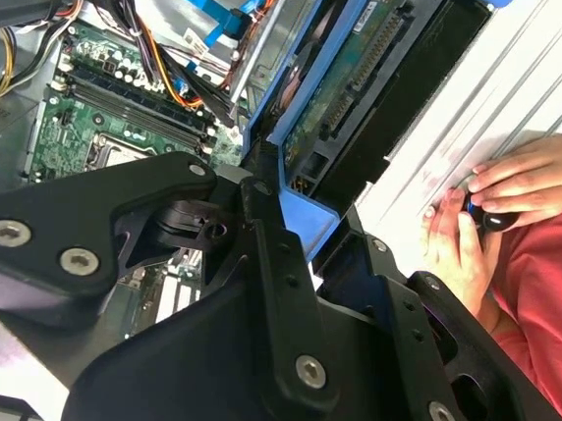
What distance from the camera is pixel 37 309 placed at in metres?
0.064

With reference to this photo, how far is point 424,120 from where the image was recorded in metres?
0.452

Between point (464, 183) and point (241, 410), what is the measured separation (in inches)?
19.66

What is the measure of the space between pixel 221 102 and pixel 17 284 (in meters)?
0.292

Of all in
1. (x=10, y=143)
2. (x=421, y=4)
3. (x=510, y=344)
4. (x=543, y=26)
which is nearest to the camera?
(x=421, y=4)

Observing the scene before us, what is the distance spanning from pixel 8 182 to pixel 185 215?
0.388m

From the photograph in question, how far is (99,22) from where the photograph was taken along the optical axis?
13.79 inches

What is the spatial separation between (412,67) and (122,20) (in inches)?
10.76

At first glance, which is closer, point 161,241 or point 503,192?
point 161,241

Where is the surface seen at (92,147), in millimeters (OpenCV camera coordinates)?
(-200, -67, 405)

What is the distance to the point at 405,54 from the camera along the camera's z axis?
0.105 meters

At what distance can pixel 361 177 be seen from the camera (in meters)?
0.123

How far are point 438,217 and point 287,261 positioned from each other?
1.516ft

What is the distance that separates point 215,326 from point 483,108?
46.9cm

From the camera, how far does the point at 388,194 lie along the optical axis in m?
0.502

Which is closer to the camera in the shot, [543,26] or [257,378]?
[257,378]

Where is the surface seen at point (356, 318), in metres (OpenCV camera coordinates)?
(0.018, 0.026, 0.094)

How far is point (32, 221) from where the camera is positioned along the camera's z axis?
0.070 meters

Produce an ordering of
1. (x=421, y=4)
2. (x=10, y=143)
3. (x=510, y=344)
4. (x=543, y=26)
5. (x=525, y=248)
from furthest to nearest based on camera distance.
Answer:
1. (x=525, y=248)
2. (x=510, y=344)
3. (x=543, y=26)
4. (x=10, y=143)
5. (x=421, y=4)

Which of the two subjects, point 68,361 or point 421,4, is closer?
point 68,361

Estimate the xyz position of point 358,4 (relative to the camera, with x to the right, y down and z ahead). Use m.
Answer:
(0.025, -0.067, 0.125)

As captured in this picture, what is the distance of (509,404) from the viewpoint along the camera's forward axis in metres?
0.086

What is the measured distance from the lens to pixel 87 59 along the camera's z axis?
361 mm
